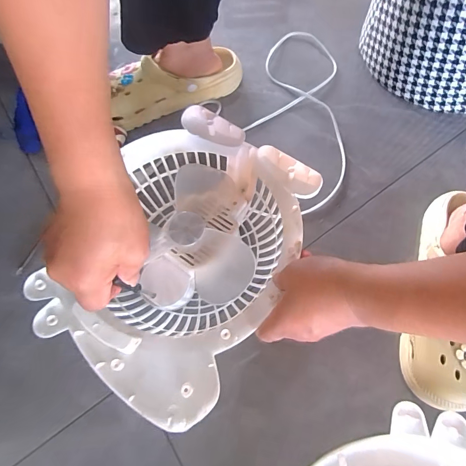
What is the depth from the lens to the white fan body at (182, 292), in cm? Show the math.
Edges: (275, 147), (126, 404)
True span parallel to the image plane ≈ 33.1 cm
Apparent span = √((275 - 126)² + (404 - 147)²) = 297 px
Focal length ≈ 350 px
Depth = focal length · true span / apparent span = 350 · 33.1 / 297 = 39.0 cm
